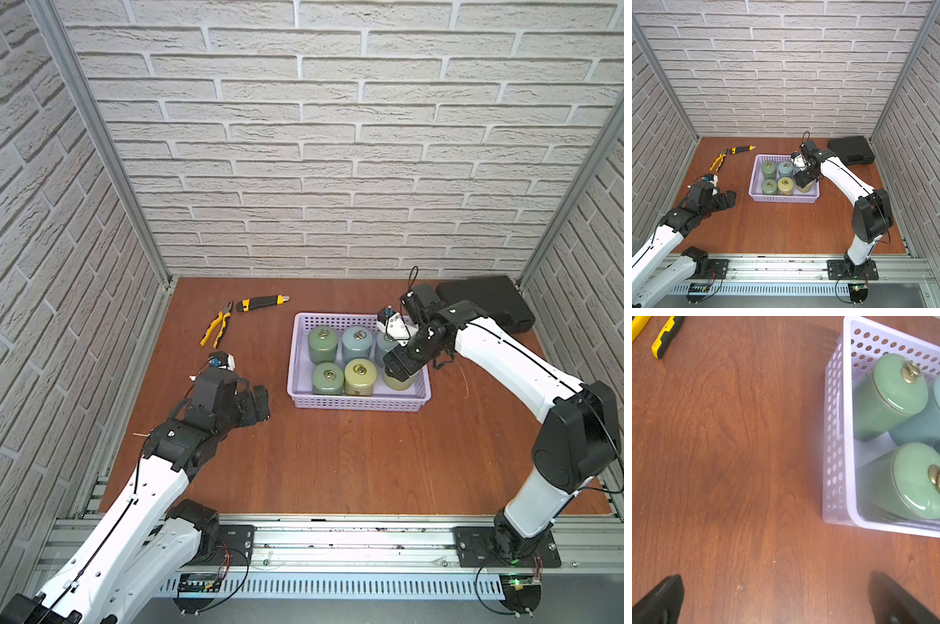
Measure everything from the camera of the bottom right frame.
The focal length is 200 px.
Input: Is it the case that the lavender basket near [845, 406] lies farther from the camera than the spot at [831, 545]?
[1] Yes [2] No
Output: 2
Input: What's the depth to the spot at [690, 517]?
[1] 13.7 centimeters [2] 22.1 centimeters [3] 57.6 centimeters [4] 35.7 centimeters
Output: 2
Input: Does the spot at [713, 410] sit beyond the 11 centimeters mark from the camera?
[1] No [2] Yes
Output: 2
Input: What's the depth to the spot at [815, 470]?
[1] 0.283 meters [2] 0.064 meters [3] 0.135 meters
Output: 1
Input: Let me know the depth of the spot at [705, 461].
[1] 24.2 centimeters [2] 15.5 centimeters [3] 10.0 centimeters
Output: 1
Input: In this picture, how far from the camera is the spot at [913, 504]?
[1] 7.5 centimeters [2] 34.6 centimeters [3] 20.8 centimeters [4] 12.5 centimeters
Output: 3
